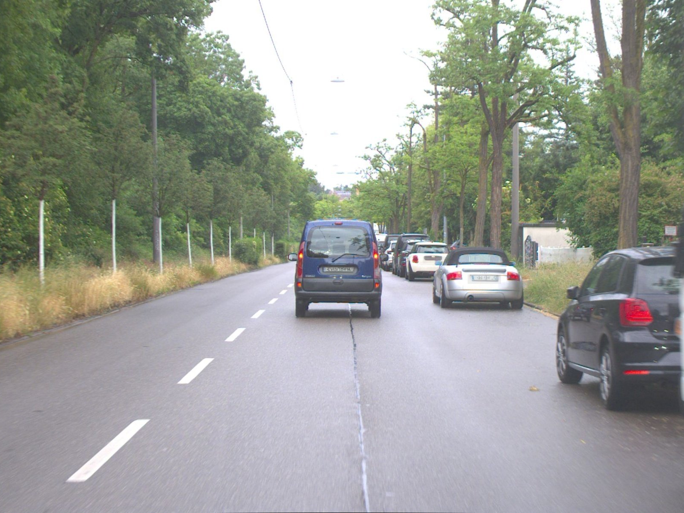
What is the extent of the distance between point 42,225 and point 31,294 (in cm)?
2696

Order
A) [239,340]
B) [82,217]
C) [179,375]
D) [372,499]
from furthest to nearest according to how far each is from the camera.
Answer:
[82,217] > [239,340] > [179,375] > [372,499]

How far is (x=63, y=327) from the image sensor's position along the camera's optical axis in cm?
2473

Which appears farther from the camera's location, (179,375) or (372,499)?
(179,375)

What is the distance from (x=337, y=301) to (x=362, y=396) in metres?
12.7

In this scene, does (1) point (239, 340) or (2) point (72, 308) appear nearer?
(1) point (239, 340)

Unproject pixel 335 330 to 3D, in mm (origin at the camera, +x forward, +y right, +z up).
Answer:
(22813, -105, -1148)

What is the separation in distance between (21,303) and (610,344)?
12.1 metres

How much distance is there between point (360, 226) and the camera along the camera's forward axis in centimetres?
2657

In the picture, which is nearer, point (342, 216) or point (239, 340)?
point (239, 340)

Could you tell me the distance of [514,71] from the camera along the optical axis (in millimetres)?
47972

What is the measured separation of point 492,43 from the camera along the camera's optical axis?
49.7 m

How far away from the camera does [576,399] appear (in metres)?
13.8

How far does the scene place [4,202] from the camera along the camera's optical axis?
4834cm

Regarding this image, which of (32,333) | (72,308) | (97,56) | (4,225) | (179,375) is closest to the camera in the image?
(179,375)

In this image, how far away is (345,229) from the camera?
26432mm

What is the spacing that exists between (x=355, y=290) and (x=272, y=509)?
18.2m

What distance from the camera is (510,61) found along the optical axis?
157 ft

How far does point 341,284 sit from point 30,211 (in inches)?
1008

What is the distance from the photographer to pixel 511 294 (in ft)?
103

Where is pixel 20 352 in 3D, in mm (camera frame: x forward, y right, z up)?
(19495, -4276, -1274)

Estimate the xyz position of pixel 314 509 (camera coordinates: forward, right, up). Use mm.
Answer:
(8194, -152, -1407)

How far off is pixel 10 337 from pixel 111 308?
8602mm
